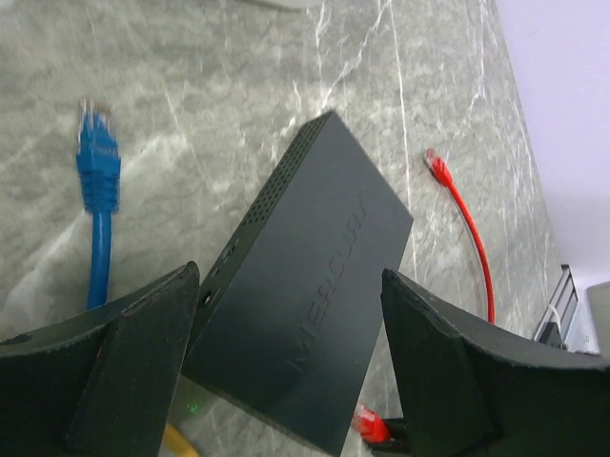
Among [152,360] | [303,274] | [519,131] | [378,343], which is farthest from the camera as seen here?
[519,131]

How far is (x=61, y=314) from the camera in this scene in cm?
13.1

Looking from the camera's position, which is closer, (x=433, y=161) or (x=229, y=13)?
(x=229, y=13)

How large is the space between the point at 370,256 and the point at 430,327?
0.13 metres

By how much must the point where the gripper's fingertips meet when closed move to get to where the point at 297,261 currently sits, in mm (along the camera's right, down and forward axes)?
(3, -3, 30)

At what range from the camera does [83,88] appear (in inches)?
5.80

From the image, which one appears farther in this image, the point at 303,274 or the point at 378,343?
the point at 378,343

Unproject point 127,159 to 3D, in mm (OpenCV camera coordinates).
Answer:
(-74, -30, 156)

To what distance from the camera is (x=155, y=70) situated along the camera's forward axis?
0.17 m

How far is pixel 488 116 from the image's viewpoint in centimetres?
48.7

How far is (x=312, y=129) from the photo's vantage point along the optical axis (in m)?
0.22

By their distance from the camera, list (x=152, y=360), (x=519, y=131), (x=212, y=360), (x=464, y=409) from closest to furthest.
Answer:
(x=464, y=409)
(x=152, y=360)
(x=212, y=360)
(x=519, y=131)

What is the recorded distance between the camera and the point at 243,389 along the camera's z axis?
0.490ft

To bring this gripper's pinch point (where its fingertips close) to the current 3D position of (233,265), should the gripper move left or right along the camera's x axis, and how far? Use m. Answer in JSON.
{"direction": "left", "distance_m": 0.024}

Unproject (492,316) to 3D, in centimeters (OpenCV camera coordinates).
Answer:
(19.6, 8.9, 38.4)

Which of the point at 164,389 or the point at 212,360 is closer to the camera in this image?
the point at 164,389

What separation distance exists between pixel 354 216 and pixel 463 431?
0.494ft

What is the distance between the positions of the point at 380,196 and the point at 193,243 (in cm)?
12.4

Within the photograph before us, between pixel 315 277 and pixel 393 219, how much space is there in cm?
8.4

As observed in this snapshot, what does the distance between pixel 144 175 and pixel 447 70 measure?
375 millimetres

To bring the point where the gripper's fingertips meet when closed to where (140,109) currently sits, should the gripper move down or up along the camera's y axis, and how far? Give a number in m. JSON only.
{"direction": "up", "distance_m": 0.071}

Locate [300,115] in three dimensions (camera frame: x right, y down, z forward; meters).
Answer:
(-0.002, -0.072, 0.234)

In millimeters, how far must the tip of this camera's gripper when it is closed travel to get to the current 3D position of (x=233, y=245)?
40

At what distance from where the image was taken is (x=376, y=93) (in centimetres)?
30.1

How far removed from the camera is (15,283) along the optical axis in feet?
0.41

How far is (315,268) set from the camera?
18.8 centimetres
